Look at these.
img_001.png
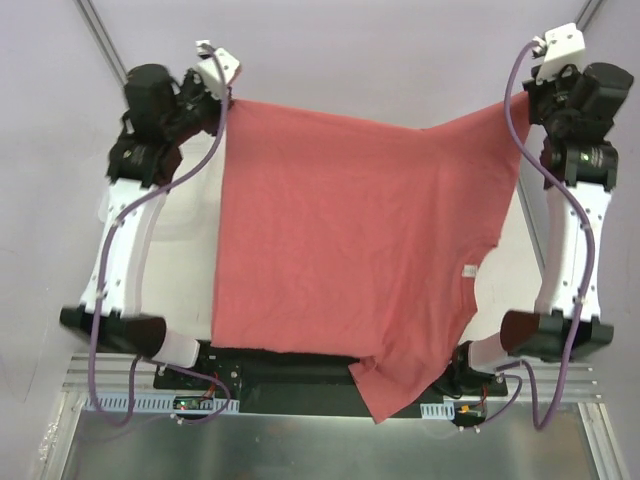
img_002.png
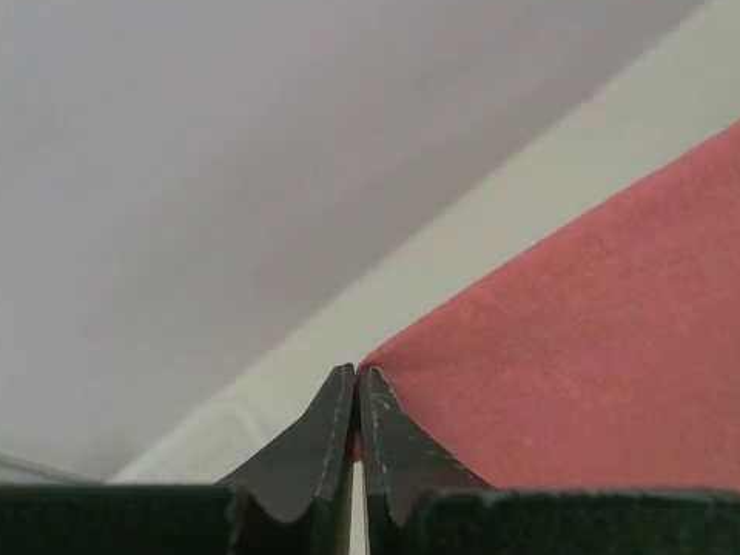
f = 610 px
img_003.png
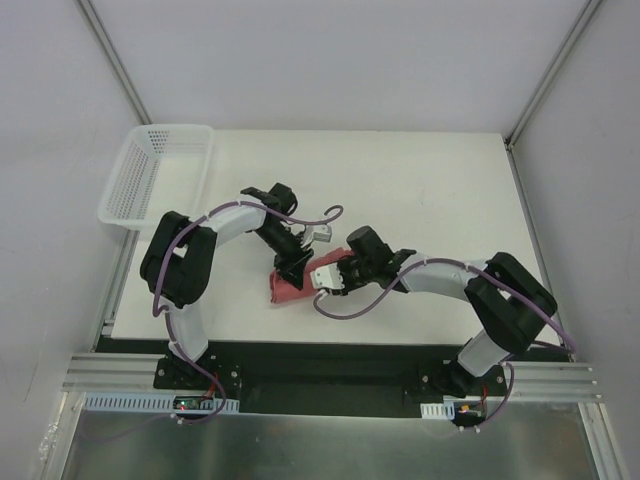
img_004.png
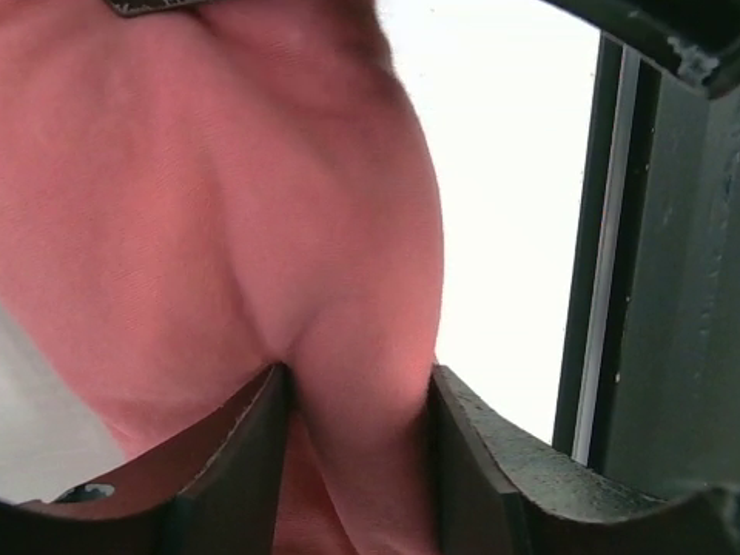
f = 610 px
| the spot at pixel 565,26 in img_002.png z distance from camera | 0.607 meters |
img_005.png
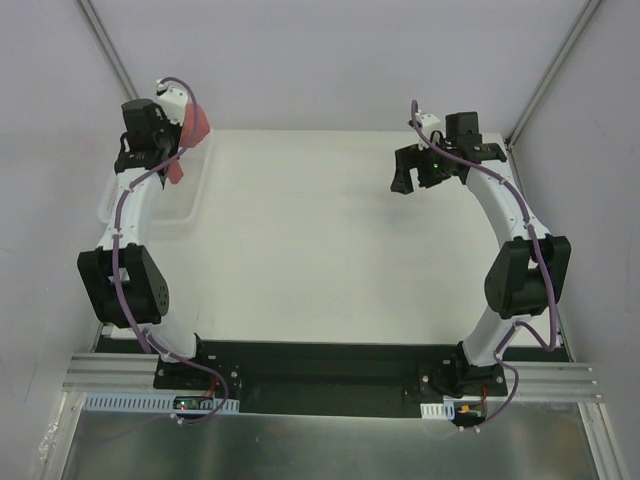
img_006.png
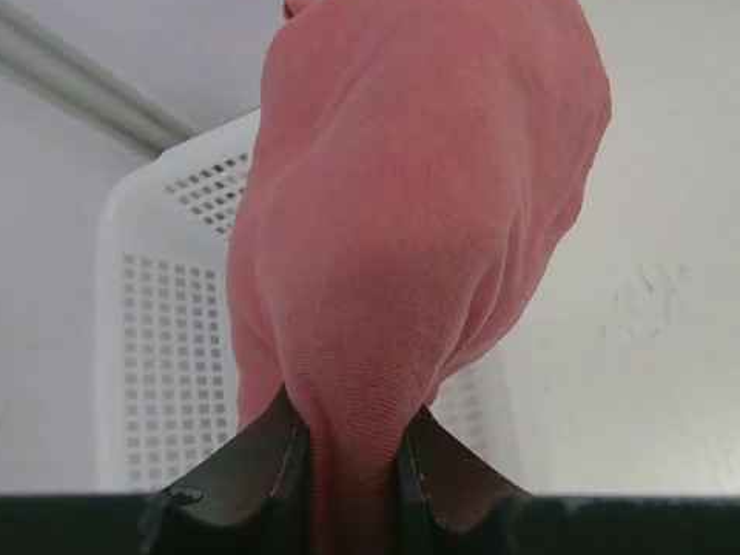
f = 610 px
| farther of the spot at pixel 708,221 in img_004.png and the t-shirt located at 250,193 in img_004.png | The spot at pixel 708,221 in img_004.png |
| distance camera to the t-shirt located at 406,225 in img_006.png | 0.112 meters |
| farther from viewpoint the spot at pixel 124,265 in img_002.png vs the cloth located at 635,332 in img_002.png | The spot at pixel 124,265 in img_002.png |
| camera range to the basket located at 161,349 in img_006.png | 0.418 meters |
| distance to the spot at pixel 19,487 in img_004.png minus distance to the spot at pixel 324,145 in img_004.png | 0.026 meters |
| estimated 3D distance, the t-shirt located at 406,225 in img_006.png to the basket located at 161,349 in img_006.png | 0.347 meters |
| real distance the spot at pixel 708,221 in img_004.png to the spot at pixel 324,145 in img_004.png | 0.240 meters |
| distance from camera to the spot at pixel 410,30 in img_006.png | 0.137 meters |
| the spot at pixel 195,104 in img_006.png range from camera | 0.493 meters |
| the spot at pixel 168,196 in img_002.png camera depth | 0.502 meters |
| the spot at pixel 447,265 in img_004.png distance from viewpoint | 0.214 meters |
